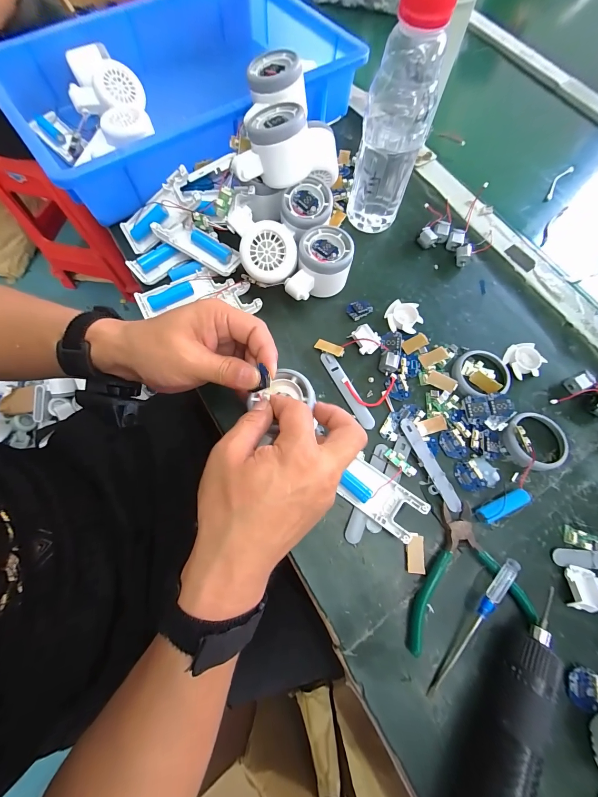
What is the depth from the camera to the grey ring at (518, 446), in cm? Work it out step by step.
Opposite edges: (503, 441), (568, 441)
True size parallel to the image plane ≈ 6.5 cm
Apparent size = 568 − 503 = 65 px
Focal length ≈ 300 px
Distance = focal length × true size / apparent size = 300 × 6.5 / 65 = 30.0 cm
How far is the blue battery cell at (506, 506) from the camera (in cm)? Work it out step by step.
Opposite edges: (479, 519), (529, 493)
True size parallel to the image plane ≈ 5.2 cm
Apparent size = √((529 − 479)² + (519 − 493)²) = 56 px
Distance = focal length × true size / apparent size = 300 × 5.2 / 56 = 27.9 cm
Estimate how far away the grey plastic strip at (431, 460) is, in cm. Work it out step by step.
Opposite edges: (402, 419), (460, 513)
True size parallel to the image plane ≈ 10.7 cm
Apparent size = √((460 − 402)² + (513 − 419)²) = 110 px
Distance = focal length × true size / apparent size = 300 × 10.7 / 110 = 29.2 cm
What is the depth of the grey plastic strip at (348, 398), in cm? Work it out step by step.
Opposite edges: (323, 352), (372, 429)
True size parallel to the image plane ≈ 9.6 cm
Apparent size = √((372 − 323)² + (429 − 352)²) = 91 px
Distance = focal length × true size / apparent size = 300 × 9.6 / 91 = 31.6 cm
